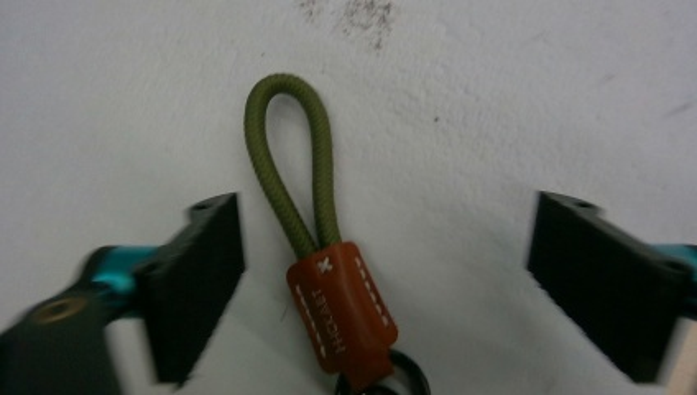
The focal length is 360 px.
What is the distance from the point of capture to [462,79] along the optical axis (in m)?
0.128

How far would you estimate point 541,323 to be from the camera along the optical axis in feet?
0.350

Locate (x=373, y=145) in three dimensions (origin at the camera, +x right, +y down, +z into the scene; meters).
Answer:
(0.009, -0.018, 0.127)

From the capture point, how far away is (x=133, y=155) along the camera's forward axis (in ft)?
0.466

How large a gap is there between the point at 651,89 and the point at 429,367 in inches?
4.56

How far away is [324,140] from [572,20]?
0.324ft

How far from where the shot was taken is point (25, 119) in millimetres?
154

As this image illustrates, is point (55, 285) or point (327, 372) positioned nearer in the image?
point (327, 372)

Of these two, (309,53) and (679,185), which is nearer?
(679,185)

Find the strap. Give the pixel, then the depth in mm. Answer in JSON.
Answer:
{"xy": [318, 239], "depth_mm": 122}

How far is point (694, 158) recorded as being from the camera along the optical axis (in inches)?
4.35

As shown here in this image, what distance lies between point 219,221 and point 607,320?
8.6 centimetres

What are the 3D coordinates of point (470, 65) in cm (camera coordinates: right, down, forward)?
(4.4, -4.8, 12.9)

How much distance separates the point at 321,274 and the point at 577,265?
0.215ft

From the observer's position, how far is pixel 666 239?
0.350 feet

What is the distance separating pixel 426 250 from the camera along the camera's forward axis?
0.117 meters

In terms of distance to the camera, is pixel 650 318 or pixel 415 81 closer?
pixel 650 318

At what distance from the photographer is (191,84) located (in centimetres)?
14.5
